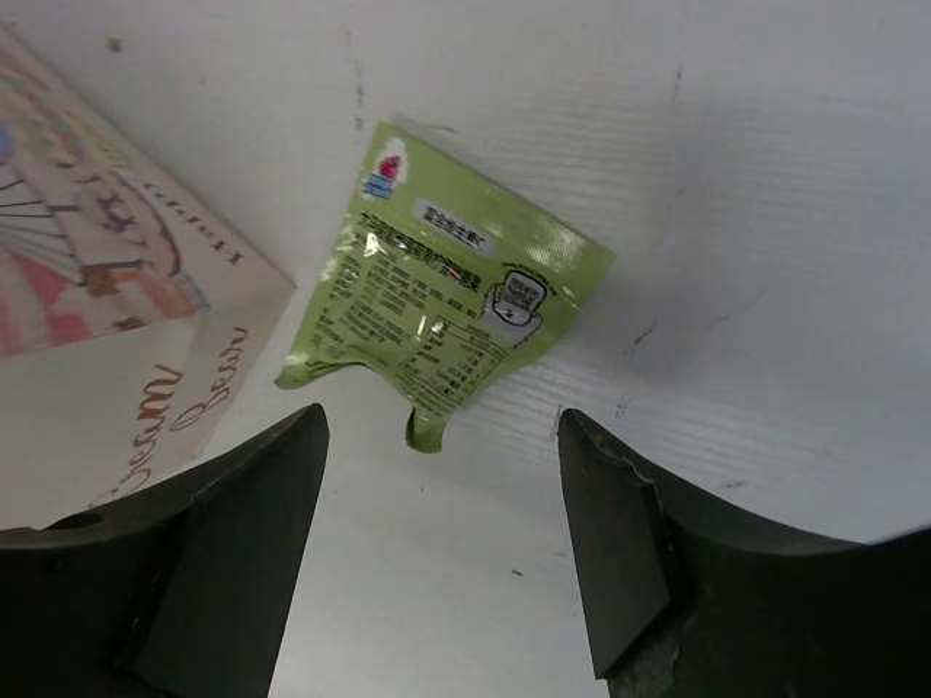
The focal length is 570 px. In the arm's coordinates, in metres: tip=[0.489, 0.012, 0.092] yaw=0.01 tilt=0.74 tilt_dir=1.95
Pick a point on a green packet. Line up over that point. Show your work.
Green packet: pixel (454, 279)
Going straight down, the gripper lands at: (497, 374)
Offset right in the picture ≈ -0.017 m
Offset up in the picture ≈ 0.033 m
Picture right, in the arm's axes = (cos(yaw), sin(yaw)) = (cos(0.01), sin(0.01)) = (1.000, 0.010)
Picture up, in the arm's axes = (-sin(yaw), cos(yaw)) = (-0.010, 1.000)
Move = offset right * picture right + offset up * picture up = -0.017 * (1.000, 0.010) + 0.033 * (-0.010, 1.000) = (-0.017, 0.033) m
Target = tip + move = (0.489, 0.012) + (-0.017, 0.033) = (0.472, 0.045) m
Distance to move = sqrt((-0.017)^2 + 0.033^2) = 0.037 m
Lined up before moving (within 0.02 m)? 0.037 >= 0.02, so no
